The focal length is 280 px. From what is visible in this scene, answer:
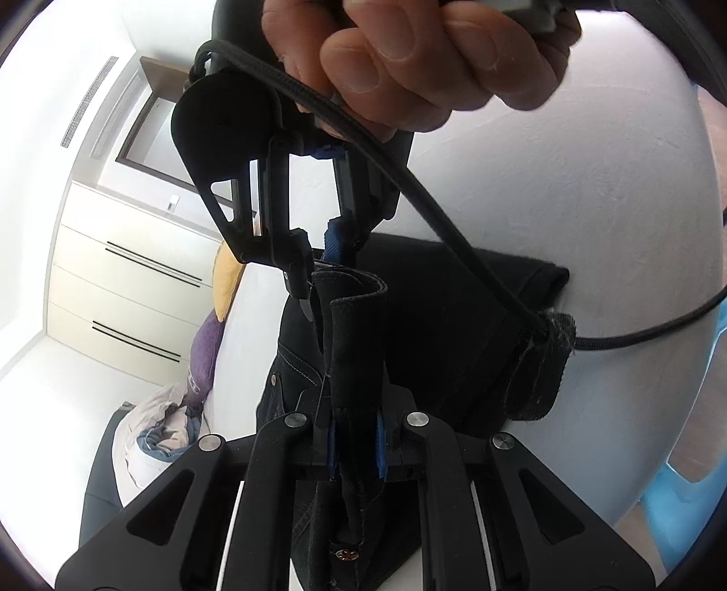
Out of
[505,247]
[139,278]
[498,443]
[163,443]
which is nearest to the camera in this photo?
[498,443]

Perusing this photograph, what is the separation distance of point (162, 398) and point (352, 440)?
1.354 metres

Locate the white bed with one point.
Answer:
(567,191)

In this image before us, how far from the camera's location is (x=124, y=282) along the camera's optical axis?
2.035m

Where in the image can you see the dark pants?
[409,328]

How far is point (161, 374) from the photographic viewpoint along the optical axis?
227.3 cm

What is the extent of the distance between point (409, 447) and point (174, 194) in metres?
3.242

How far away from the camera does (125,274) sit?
2.036 m

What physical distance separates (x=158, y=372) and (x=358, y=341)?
3.070 m

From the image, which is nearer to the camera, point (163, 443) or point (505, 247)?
point (505, 247)

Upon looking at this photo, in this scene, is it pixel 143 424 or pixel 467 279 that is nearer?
pixel 467 279

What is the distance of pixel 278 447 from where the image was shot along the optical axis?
6.8 cm

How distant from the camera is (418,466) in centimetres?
6.8

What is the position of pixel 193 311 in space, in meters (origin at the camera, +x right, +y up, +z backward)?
(-1.658, -0.136, -2.486)

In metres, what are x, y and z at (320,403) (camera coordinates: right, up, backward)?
(-0.012, -0.037, -0.092)

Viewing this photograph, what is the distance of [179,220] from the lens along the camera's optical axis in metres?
2.438

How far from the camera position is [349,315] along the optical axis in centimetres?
8.1

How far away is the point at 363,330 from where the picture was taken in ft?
0.272
